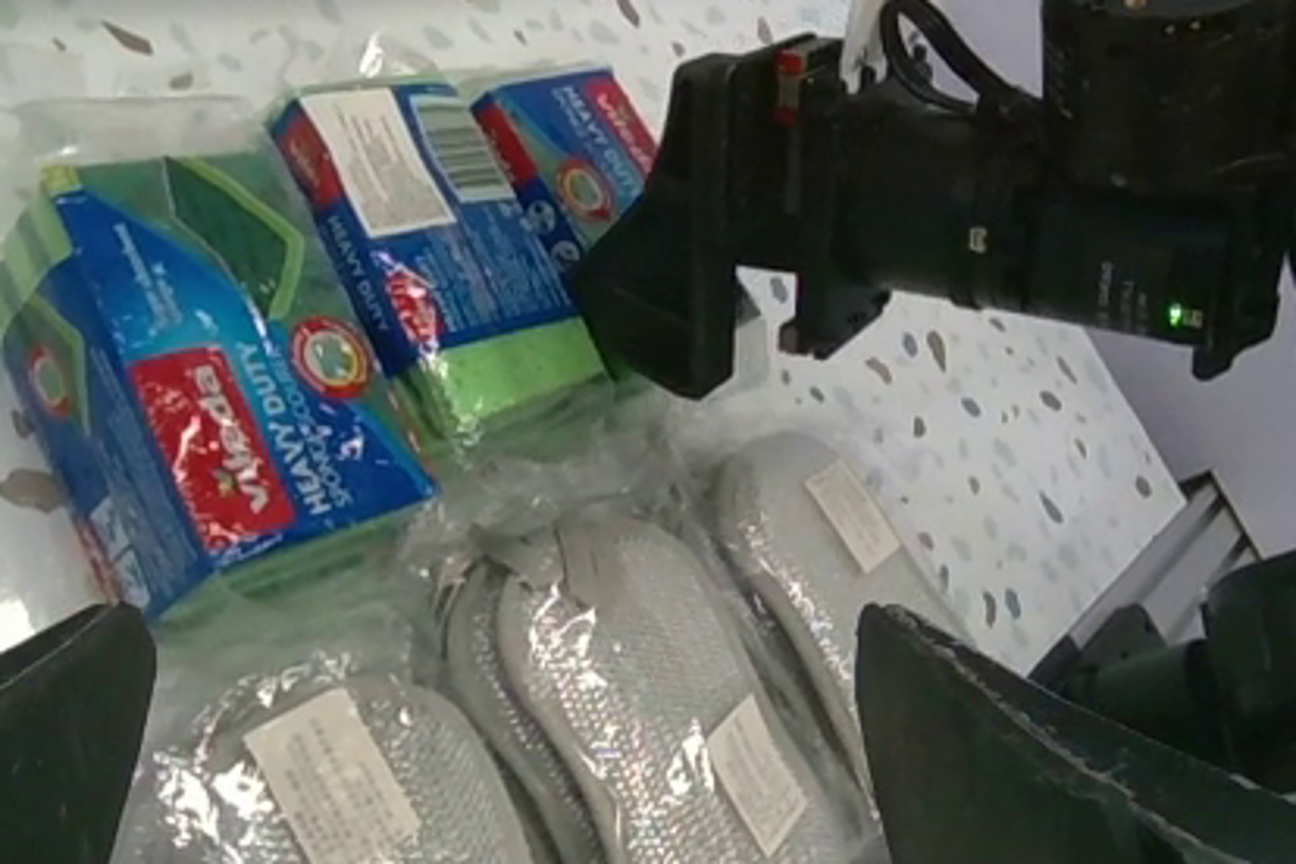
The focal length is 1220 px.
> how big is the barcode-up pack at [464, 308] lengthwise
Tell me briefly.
Best guess, 11.5 centimetres.
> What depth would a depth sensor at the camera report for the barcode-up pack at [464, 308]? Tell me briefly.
It's roughly 37.0 centimetres from the lens.
